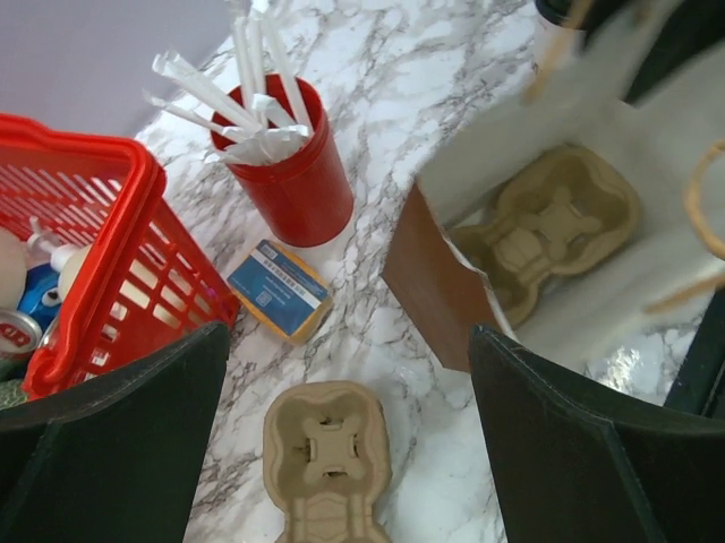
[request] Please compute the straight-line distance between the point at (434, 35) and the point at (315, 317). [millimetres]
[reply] 430 millimetres
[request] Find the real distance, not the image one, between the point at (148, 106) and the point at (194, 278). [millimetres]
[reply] 384 millimetres
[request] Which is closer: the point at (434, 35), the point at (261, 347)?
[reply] the point at (261, 347)
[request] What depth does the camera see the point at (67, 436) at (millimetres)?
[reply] 70 millimetres
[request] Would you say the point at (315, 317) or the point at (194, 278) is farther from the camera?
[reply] the point at (315, 317)
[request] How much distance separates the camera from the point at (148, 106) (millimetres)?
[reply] 626 millimetres
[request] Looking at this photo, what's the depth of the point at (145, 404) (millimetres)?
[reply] 94 millimetres
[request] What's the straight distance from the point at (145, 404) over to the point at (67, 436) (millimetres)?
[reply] 24 millimetres
